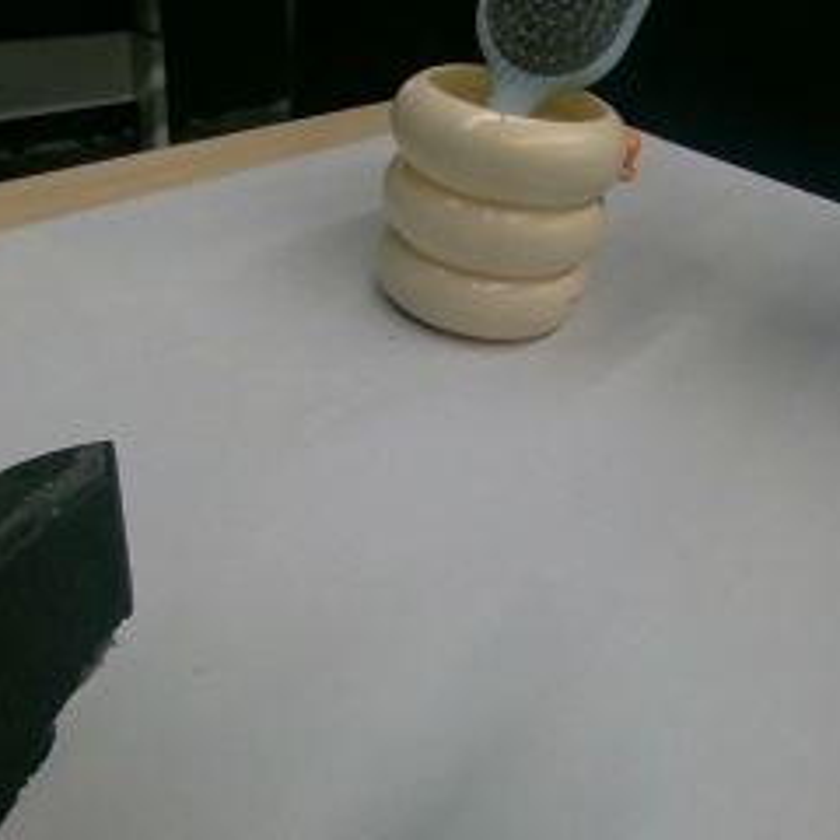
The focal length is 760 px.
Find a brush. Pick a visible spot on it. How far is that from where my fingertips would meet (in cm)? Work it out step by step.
Where the fingertips would meet: at (495, 470), depth ≈ 11.4 cm
Brush: at (554, 36), depth ≈ 31.1 cm
Ahead = object depth − fingertip depth = 31.1 − 11.4 = 19.7 cm
Right of the fingertips ≈ 4.2 cm
Down from the fingertips ≈ -16.5 cm
Total distance = √(ahead² + right² + down²) = √(19.7² + 4.2² + (-16.5)²) = 26.0 cm
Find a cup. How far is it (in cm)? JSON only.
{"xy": [495, 201], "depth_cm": 30.6}
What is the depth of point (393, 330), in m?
0.348
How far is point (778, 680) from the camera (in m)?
0.229
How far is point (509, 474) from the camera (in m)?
0.282
